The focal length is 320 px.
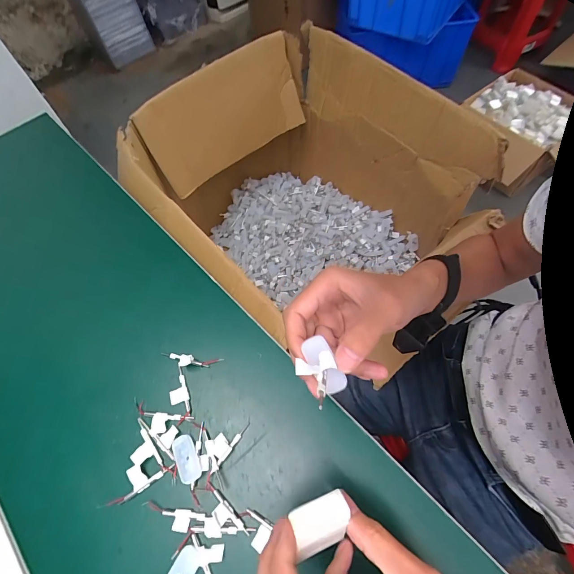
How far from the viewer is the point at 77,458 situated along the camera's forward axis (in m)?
0.32

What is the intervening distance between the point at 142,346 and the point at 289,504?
9.10 inches

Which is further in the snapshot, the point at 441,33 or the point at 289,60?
the point at 441,33

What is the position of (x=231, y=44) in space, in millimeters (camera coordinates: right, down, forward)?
(-280, -1214, 1600)

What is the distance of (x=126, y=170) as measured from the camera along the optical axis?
54.5 cm

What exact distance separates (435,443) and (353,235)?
19.44 inches

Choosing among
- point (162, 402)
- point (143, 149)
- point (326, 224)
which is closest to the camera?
point (162, 402)

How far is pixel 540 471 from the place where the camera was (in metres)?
0.35

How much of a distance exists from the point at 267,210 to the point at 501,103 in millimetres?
985

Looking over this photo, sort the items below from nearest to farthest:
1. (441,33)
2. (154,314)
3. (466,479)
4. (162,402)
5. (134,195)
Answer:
1. (162,402)
2. (154,314)
3. (466,479)
4. (134,195)
5. (441,33)

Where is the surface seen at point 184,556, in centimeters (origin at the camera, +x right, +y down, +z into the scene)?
(-8.9, 23.2, 27.5)

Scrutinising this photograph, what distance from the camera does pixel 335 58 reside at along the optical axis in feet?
2.00

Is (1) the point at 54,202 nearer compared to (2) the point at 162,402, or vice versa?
(2) the point at 162,402

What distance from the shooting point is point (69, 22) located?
1.68m

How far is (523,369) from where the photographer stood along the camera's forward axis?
0.41m

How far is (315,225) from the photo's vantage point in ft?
2.76

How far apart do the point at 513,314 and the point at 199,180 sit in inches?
25.65

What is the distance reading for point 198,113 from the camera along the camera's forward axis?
0.63 metres

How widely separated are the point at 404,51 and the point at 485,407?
1.41m

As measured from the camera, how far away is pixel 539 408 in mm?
383

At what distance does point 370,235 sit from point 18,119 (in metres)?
1.18

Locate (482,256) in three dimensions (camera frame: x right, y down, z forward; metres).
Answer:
(0.237, -0.037, 0.388)

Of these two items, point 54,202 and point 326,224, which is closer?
point 54,202
